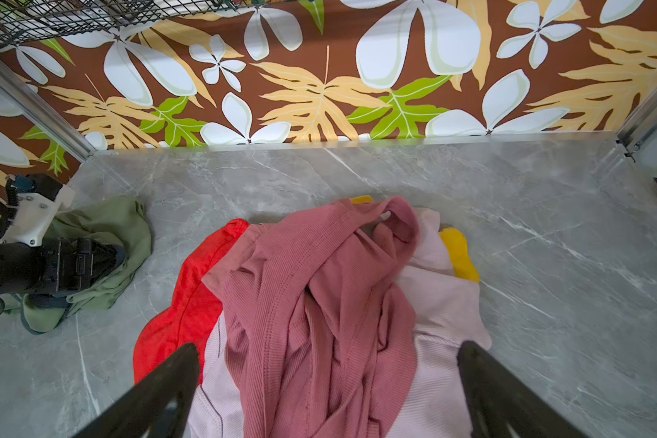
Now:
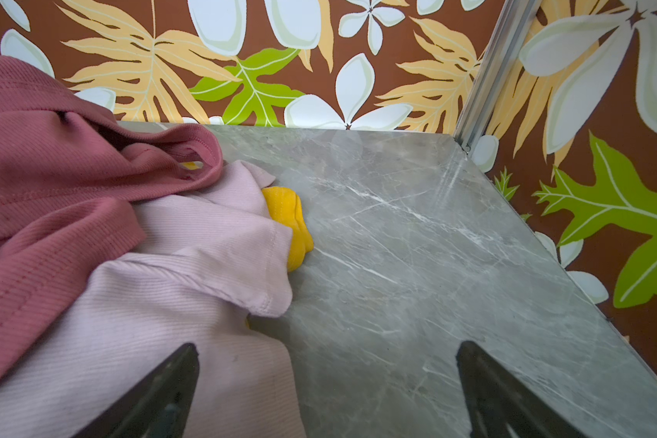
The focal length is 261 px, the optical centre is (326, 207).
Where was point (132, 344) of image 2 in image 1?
[442, 379]
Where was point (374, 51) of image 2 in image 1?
[534, 66]
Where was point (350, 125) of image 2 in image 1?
[492, 130]
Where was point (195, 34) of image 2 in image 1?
[357, 77]
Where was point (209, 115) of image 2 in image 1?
[359, 133]
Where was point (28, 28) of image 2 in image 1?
[239, 90]
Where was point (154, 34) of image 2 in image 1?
[325, 81]
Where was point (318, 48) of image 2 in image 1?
[471, 71]
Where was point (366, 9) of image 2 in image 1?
[534, 29]
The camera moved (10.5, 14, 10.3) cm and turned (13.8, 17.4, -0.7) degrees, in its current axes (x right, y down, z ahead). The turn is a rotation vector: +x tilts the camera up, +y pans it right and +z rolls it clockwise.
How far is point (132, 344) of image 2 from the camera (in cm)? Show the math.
Match in image 1: (442, 379)
Lens distortion: small, but non-square pixels can throw off triangulation
Depth by eye ≈ 9.9 cm
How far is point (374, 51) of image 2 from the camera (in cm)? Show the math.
Match in image 1: (534, 66)
Lens distortion: small, but non-square pixels can throw off triangulation
Depth by eye ≈ 41.1 cm
